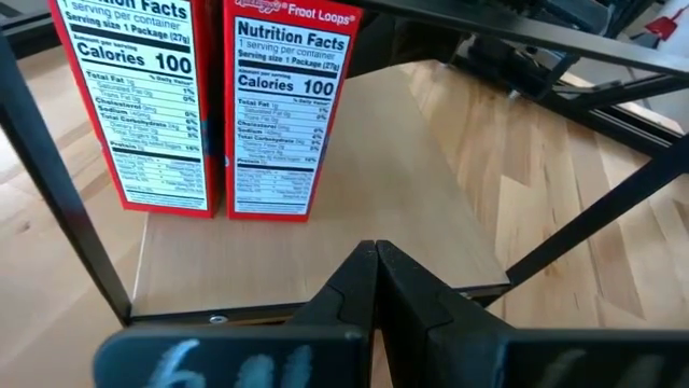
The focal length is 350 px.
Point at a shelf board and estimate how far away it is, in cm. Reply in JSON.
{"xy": [221, 263], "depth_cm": 16.5}
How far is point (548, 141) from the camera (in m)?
0.432
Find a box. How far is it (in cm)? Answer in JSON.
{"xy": [291, 37], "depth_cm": 10.7}
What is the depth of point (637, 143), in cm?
48.2
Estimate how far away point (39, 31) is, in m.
0.284
